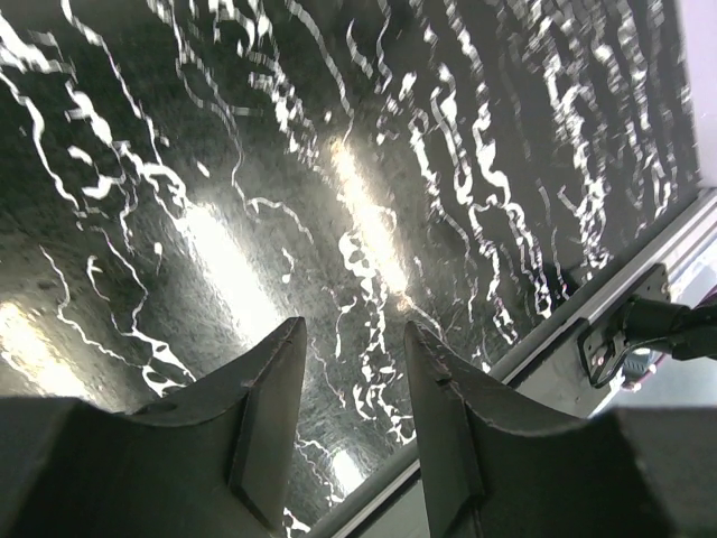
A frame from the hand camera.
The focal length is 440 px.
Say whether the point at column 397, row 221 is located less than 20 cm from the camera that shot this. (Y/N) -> N.
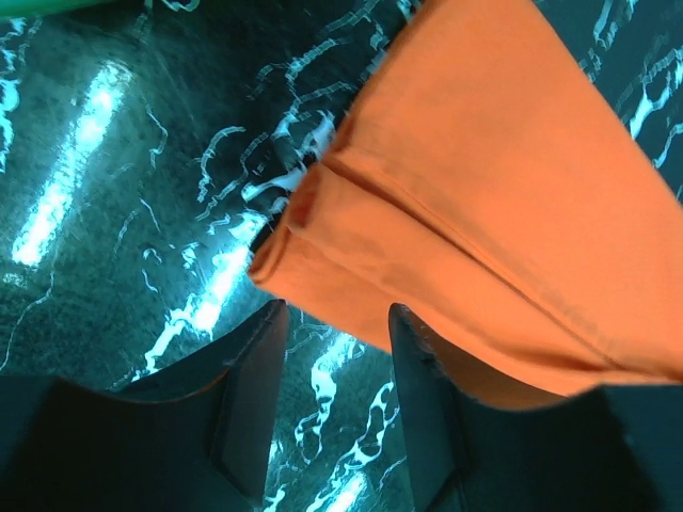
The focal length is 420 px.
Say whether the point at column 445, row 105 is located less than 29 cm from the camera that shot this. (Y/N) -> Y.
